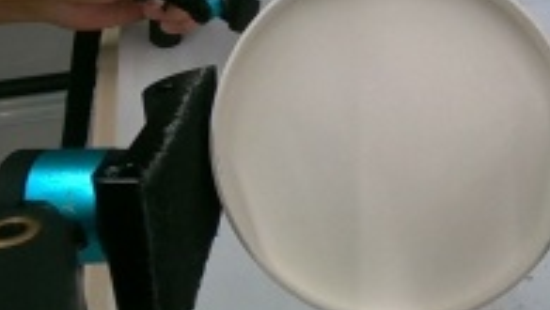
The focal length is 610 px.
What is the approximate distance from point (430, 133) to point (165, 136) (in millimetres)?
40

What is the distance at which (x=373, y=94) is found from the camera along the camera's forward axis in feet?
0.312

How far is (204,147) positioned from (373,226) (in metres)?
0.030

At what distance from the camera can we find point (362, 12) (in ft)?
0.311

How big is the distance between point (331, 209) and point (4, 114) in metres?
1.606

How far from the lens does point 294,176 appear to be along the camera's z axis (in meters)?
0.097

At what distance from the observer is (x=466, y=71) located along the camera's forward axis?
0.093 metres

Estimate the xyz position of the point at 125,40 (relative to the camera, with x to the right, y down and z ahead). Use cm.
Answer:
(-11.1, -8.7, 47.6)

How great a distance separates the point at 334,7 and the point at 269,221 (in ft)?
0.116

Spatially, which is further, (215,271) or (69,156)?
(215,271)

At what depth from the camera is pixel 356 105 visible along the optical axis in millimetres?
95

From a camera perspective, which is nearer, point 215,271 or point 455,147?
point 455,147

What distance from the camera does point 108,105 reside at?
42.3 centimetres

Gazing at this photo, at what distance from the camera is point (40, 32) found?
1844mm

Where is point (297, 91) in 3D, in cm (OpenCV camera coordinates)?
(0.4, -1.0, 9.7)

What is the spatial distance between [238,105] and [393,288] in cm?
3.8

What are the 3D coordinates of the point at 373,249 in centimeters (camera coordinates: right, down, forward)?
(1.6, 1.5, 9.5)

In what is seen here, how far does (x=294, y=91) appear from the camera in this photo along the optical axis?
0.318 ft

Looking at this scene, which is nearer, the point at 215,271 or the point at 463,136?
the point at 463,136

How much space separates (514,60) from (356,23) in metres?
0.025

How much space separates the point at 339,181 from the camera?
9.6 cm
